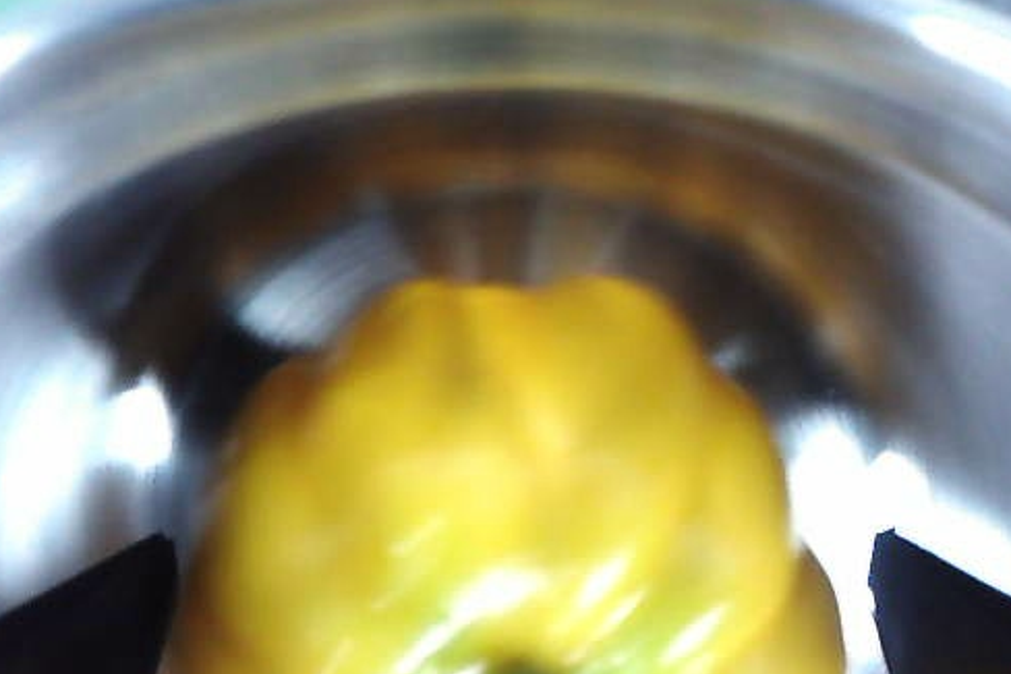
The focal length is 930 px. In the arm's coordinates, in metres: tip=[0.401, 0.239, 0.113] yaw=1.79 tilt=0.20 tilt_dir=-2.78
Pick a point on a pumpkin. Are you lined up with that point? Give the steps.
Pumpkin: pixel (514, 623)
Spot straight below the gripper: (527, 564)
Error right in the image: about -0.002 m
Error up in the image: about 0.007 m, ignoring height (the point only appears below the landing spot because of the viewpoint)
Image right, in the arm's axes = (cos(yaw), sin(yaw)) = (cos(1.79), sin(1.79)) = (-0.217, 0.976)
Image up, in the arm's axes = (-sin(yaw), cos(yaw)) = (-0.976, -0.217)
Move = error right * image right + error up * image up = -0.002 * (-0.217, 0.976) + 0.007 * (-0.976, -0.217) = (-0.006, -0.003) m
Target = tip + move = (0.401, 0.239) + (-0.006, -0.003) = (0.395, 0.236) m
Distance to move = sqrt((-0.006)^2 + (-0.003)^2) = 0.007 m
Lined up (within 0.02 m)? 0.007 < 0.02, so yes
